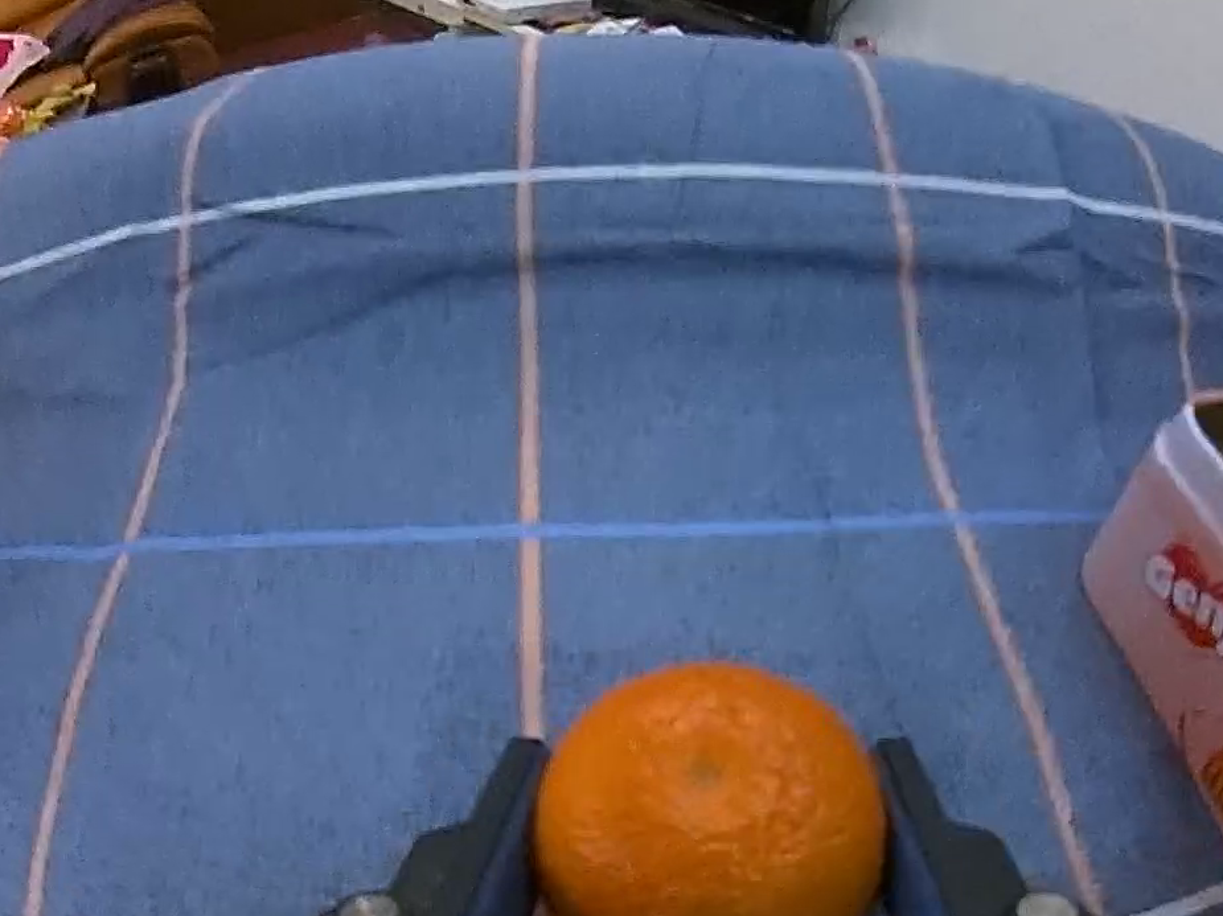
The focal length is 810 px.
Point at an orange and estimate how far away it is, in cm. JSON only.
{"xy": [711, 808], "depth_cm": 8.9}
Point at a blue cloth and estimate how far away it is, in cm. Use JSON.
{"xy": [204, 629], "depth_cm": 13.1}
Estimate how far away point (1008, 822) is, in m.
0.127
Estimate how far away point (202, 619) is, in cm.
13.3
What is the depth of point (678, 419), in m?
0.174
